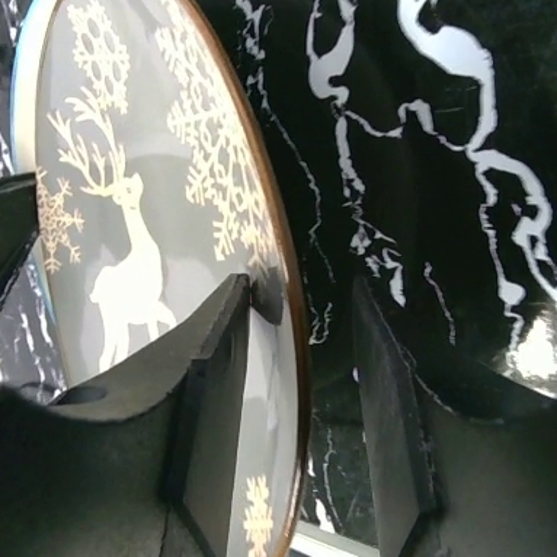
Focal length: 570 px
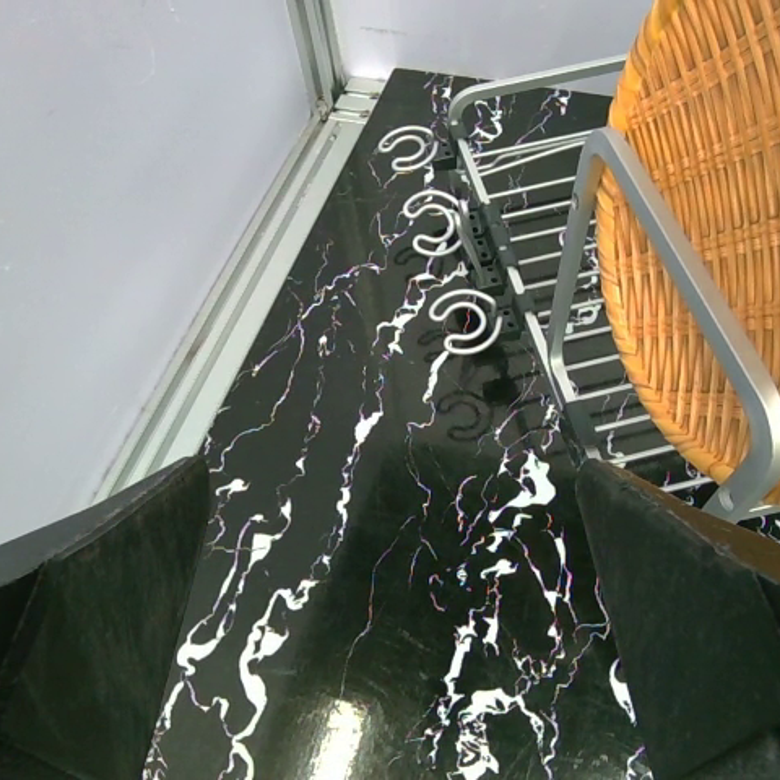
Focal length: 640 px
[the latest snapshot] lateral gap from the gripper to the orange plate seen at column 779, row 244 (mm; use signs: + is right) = 115
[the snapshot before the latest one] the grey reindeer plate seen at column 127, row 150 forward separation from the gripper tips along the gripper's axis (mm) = 80
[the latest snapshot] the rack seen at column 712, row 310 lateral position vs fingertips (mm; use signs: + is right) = 94
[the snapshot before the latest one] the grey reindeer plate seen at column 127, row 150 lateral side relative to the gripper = left
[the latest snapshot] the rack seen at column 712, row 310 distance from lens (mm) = 191
